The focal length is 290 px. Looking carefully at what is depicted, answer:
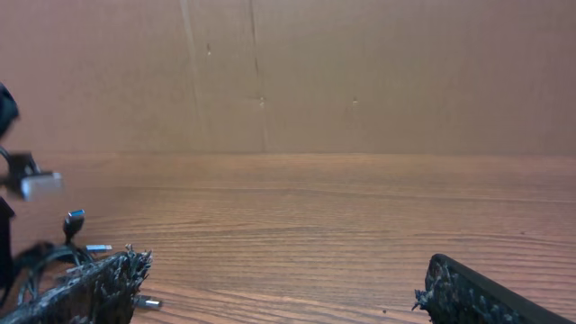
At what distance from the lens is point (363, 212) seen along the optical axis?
1.397ft

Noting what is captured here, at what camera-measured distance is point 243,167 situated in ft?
1.95

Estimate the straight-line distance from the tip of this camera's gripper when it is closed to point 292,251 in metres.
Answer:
0.28

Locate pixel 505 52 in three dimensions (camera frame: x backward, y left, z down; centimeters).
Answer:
(-49.9, -37.9, -18.6)

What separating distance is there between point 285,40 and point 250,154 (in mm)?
250

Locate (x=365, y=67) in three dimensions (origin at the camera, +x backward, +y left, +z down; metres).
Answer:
(-0.549, -0.151, -0.176)

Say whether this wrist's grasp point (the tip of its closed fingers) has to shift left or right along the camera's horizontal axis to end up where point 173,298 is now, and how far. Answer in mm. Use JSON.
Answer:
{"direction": "left", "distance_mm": 121}

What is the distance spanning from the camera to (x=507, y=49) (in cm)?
49.7

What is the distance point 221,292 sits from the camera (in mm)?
316

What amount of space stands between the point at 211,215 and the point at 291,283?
0.608 ft

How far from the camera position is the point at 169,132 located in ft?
2.24

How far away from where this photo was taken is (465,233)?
1.211 ft

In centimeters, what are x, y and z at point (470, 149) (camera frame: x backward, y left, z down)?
(-57.5, -36.6, -2.1)

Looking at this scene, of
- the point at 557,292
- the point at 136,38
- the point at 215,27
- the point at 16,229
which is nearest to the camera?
the point at 557,292

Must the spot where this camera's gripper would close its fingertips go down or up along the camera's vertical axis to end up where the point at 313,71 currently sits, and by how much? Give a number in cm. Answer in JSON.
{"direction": "up", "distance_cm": 20.8}

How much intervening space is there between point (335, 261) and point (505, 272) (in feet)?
0.59

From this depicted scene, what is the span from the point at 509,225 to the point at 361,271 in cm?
21.7

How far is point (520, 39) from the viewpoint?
0.49m

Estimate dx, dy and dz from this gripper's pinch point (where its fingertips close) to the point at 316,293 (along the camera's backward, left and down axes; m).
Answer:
(-0.209, -0.032, 0.104)

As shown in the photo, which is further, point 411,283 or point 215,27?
point 215,27

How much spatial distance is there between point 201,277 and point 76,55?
24.05 inches

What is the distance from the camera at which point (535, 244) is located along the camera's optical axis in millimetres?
342

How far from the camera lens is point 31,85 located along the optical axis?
701 mm

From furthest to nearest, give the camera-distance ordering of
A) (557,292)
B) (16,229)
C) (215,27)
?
(215,27)
(16,229)
(557,292)

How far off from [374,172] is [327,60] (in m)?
0.23

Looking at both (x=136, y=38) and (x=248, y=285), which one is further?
(x=136, y=38)

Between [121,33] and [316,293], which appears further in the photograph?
[121,33]
